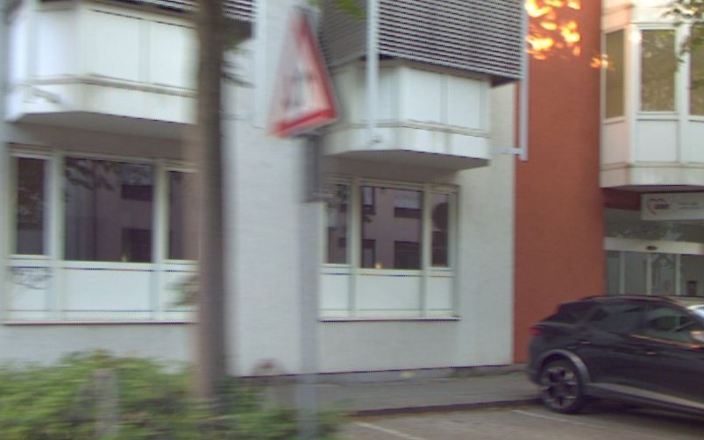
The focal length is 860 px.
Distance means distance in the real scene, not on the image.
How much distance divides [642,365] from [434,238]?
6079 millimetres

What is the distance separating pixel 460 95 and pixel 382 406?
16.0ft

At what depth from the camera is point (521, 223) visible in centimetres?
1588

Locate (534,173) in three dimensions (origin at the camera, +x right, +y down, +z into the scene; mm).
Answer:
(3230, -774, 16167)

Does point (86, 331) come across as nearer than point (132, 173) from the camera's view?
Yes

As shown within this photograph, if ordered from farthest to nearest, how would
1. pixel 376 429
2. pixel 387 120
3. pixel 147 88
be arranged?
pixel 387 120 → pixel 147 88 → pixel 376 429

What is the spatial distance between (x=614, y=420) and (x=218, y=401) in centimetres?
648

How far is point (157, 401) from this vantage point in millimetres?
5543

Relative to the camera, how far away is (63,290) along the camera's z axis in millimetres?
10631

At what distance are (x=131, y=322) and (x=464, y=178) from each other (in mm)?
6313

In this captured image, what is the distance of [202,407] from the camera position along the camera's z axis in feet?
17.2

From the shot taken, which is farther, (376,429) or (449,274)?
(449,274)

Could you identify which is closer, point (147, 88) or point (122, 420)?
point (122, 420)

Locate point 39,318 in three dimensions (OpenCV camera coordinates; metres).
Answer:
(-3.86, 1.16, 10.28)

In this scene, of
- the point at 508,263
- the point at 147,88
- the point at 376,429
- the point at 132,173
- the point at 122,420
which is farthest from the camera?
the point at 508,263

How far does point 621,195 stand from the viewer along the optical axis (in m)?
17.6

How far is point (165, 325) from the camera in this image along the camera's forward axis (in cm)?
1131

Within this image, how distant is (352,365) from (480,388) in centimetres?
204

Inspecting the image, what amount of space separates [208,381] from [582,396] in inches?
327

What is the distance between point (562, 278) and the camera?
16526 millimetres

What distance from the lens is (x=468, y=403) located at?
11185 millimetres

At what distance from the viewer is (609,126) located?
17009mm

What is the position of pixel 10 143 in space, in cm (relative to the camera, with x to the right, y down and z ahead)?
(-420, -92, 1029)
